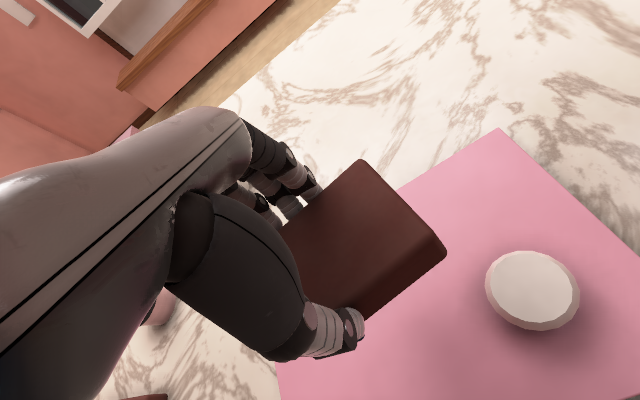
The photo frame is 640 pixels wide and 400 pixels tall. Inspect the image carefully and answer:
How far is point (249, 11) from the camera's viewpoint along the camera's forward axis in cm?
268.2

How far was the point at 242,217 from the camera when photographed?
107mm

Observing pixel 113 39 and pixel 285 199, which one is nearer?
pixel 285 199

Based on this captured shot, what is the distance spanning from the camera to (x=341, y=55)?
70.8 centimetres

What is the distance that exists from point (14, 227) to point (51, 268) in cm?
1.1

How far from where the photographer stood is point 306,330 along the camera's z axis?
130 millimetres

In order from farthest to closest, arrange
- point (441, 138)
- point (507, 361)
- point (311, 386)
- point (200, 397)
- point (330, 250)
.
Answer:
point (200, 397)
point (441, 138)
point (311, 386)
point (507, 361)
point (330, 250)

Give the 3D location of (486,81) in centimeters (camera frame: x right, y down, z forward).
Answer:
(26.2, -18.7, 47.4)

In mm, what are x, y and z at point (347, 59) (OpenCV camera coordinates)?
(63, -322, 689)

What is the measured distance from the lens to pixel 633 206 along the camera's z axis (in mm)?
318

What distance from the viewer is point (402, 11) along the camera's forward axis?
656 millimetres

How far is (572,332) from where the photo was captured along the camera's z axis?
0.945 ft

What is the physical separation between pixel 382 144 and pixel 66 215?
50.2cm

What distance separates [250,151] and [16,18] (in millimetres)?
3828

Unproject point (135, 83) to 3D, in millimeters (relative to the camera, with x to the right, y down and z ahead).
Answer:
(-1753, -1107, 2858)

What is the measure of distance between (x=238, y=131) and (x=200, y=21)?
3083 mm

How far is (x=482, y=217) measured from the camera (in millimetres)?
374

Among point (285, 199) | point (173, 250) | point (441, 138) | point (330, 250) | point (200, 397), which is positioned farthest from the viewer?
point (200, 397)

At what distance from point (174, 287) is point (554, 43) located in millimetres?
580

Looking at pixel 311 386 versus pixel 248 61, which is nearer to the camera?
pixel 311 386

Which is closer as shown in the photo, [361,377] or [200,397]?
[361,377]

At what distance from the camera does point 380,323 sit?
1.266ft

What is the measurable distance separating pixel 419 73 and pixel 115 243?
58.8cm
